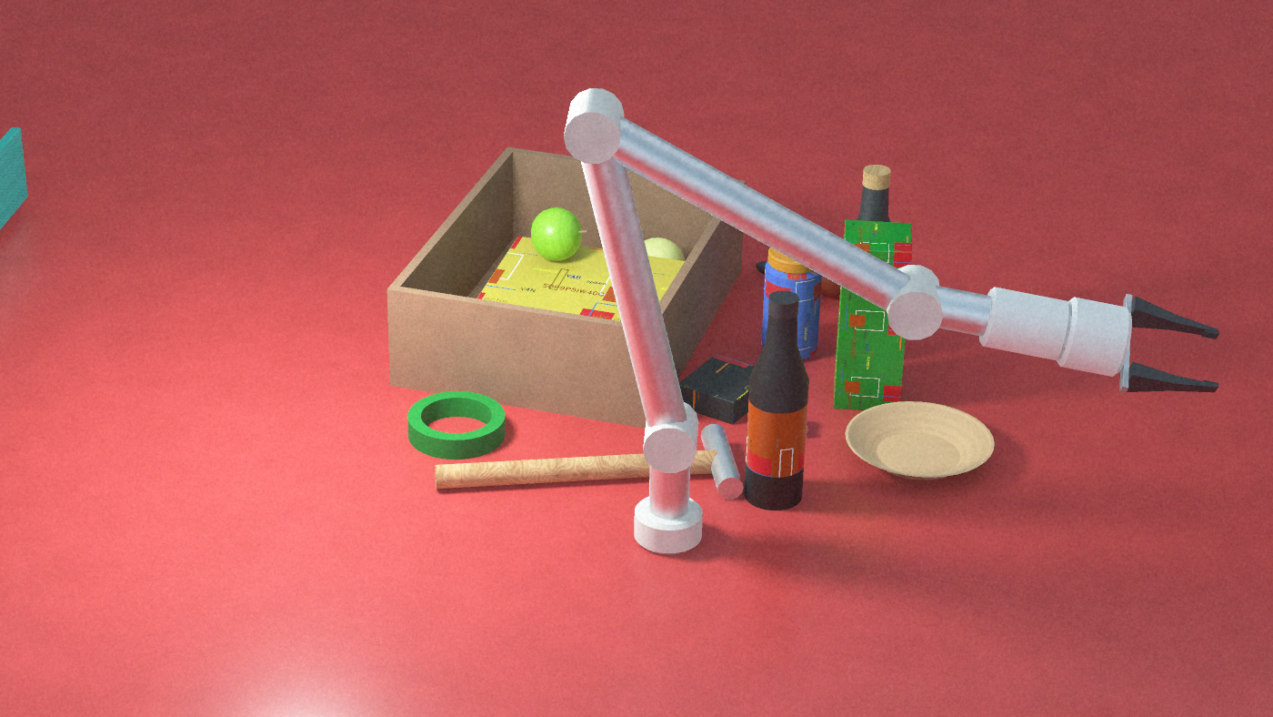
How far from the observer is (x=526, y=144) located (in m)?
3.39

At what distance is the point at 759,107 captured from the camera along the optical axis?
11.519 ft

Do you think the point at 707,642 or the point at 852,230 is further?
the point at 852,230

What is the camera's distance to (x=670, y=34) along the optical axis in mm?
3747

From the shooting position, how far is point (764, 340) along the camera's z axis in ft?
9.43

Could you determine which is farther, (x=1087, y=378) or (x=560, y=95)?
(x=560, y=95)

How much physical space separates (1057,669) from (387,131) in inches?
55.61

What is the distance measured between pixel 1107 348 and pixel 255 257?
115.0cm

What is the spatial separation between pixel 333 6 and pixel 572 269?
1071mm

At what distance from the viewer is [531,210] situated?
310.3 centimetres

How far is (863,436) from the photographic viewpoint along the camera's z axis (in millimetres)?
2704

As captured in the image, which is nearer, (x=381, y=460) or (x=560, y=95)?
(x=381, y=460)

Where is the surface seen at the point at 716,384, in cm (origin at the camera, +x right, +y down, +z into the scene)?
(8.7, 2.8, 276.5)

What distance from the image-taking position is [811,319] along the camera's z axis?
284.8cm

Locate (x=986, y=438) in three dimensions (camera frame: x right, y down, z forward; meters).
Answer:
(0.372, 0.085, 2.691)

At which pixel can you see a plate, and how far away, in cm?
(919, 439), 271.7 cm

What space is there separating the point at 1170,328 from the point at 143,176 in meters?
1.44

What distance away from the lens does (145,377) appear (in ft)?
9.22
